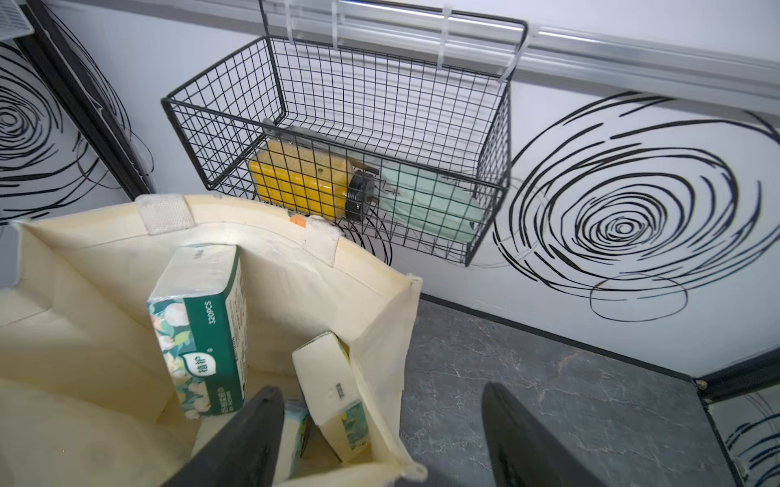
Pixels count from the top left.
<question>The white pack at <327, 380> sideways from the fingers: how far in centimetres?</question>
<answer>left 6.2 cm</answer>
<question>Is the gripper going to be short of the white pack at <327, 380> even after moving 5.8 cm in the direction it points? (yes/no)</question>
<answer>yes</answer>
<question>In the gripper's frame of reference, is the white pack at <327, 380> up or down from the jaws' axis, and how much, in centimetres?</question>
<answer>down 17.6 cm</answer>
